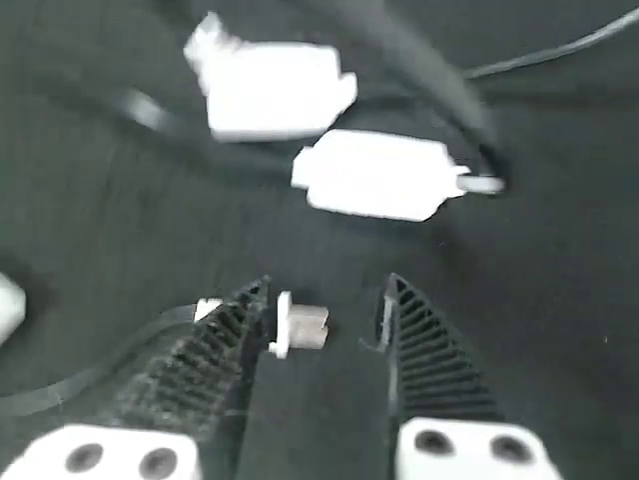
[request] In this picture, how far from the camera is the spot at pixel 526,447, in cm? Return JSON.
[reply] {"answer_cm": 7.4}
[request] Now determine: the spot at pixel 588,308 or the spot at pixel 395,318, which is farther from the camera? Return JSON.
[reply] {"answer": "spot at pixel 588,308"}
[request] i need the depth for the spot at pixel 60,331
(in cm) Return JSON.
[reply] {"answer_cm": 18.5}
[request] At what distance from the camera does the spot at pixel 359,429 appear, in cm? Return JSON.
[reply] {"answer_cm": 19.4}
[request] Estimate how far the spot at pixel 359,429 lies from the spot at pixel 588,308 in the physical scene. (in cm) Return JSON.
[reply] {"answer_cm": 11.4}
[request] What distance is there between the spot at pixel 395,318 and the spot at pixel 526,447, in cm? Return JSON.
[reply] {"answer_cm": 4.1}
